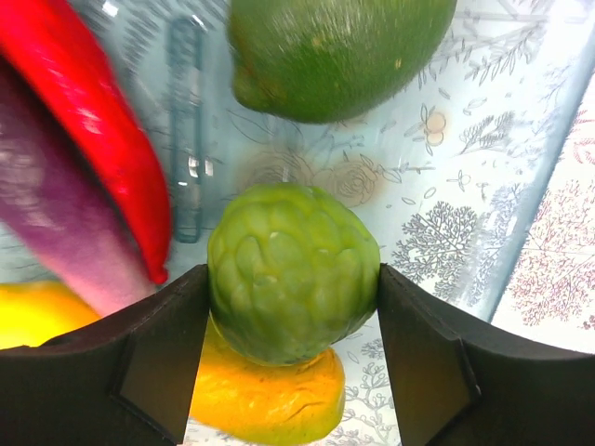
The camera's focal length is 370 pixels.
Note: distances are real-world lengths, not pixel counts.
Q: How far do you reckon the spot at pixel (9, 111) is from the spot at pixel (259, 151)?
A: 0.10 m.
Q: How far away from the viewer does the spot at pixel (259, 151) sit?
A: 0.19 m.
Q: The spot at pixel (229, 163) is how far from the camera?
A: 0.19 m.
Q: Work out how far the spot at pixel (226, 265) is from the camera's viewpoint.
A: 0.13 m.
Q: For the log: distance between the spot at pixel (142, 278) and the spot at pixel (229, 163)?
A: 0.07 m.
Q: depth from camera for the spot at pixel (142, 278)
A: 0.18 m.
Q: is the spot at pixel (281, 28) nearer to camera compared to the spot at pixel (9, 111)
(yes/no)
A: Yes.
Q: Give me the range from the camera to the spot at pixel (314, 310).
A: 0.12 m.
